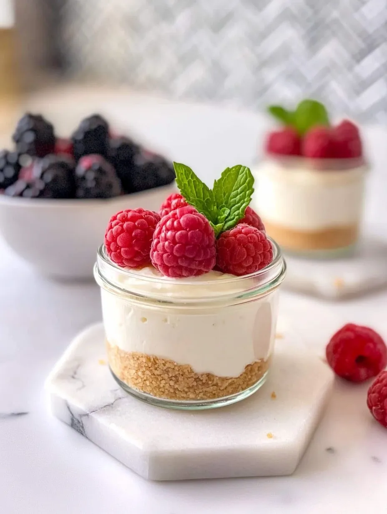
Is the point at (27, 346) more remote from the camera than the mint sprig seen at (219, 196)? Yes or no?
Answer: yes
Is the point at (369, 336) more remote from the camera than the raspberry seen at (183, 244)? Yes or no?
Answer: yes
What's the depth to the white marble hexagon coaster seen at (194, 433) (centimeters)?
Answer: Estimated at 31 cm.
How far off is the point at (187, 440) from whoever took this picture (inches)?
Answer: About 12 in.
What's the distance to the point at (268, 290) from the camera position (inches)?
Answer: 13 in or so.
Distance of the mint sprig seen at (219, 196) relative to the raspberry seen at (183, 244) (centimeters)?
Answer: Around 4 cm.
